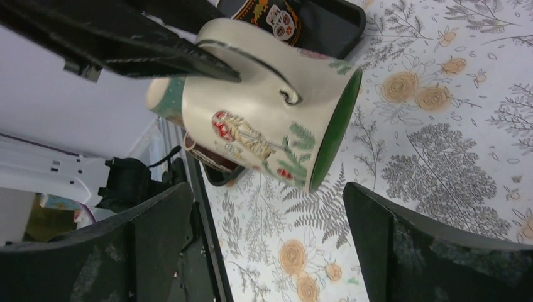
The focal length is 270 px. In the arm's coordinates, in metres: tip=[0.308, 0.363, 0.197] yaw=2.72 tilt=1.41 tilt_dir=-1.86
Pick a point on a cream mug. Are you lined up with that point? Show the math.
Cream mug: at (269, 121)
Spot straight below the gripper: (381, 238)
Gap right in the image ≈ -0.002 m
Gap up in the image ≈ 0.047 m
Image right, in the arm's axes = (cos(yaw), sin(yaw)) = (cos(2.72), sin(2.72)) = (-0.912, 0.409)
Image up, in the arm's axes = (-sin(yaw), cos(yaw)) = (-0.409, -0.912)
Move = gap right × image right + gap up × image up = -0.002 × (-0.912, 0.409) + 0.047 × (-0.409, -0.912) = (-0.017, -0.044) m
Goal = tip + move = (0.308, 0.363) + (-0.017, -0.044) = (0.291, 0.319) m
Length of the move = √((-0.017)² + (-0.044)²) = 0.047 m
Lined up (within 0.02 m)? 0.047 ≥ 0.02, so no
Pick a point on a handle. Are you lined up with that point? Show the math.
Handle: at (291, 97)
Spot straight below the gripper: (381, 238)
Gap right in the image ≈ 0.018 m (as if seen from straight overhead; perspective puts the point's pixel left of the landing spot)
Gap up in the image ≈ 0.055 m
Image right, in the arm's axes = (cos(yaw), sin(yaw)) = (cos(2.72), sin(2.72)) = (-0.912, 0.409)
Image up, in the arm's axes = (-sin(yaw), cos(yaw)) = (-0.409, -0.912)
Move = gap right × image right + gap up × image up = 0.018 × (-0.912, 0.409) + 0.055 × (-0.409, -0.912) = (-0.039, -0.043) m
Goal = tip + move = (0.308, 0.363) + (-0.039, -0.043) = (0.269, 0.320) m
Length of the move = √((-0.039)² + (-0.043)²) = 0.058 m
Lined up (within 0.02 m)? 0.058 ≥ 0.02, so no
